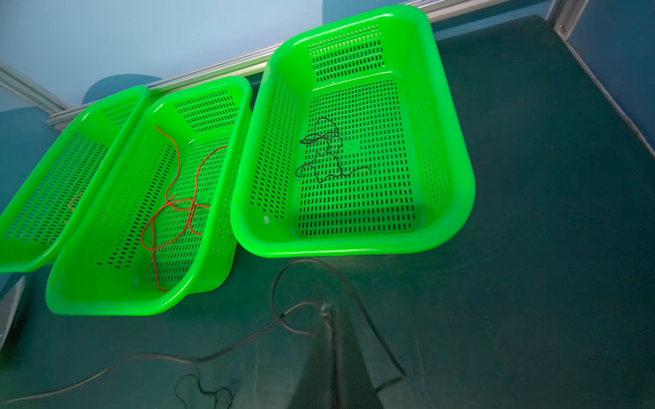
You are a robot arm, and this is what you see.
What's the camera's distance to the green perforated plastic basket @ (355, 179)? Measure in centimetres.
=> 36.2 centimetres
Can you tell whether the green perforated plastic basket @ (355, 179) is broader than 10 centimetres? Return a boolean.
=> true
